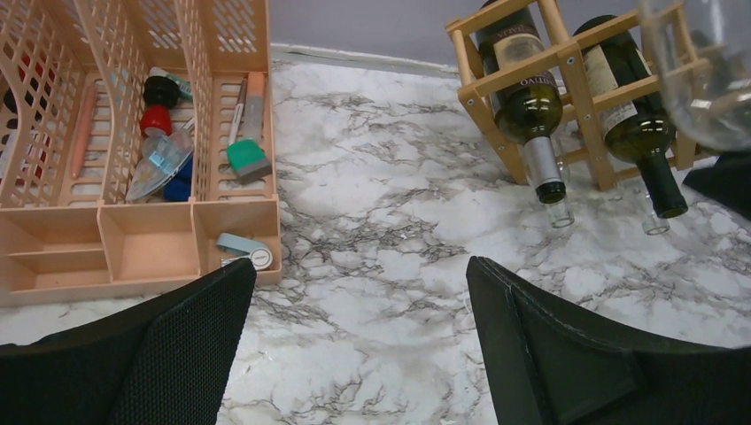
Input: Is the bottle at <637, 126> at a distance of less than 96 centimetres from the tips of the gripper fingers? Answer yes or no.
Output: Yes.
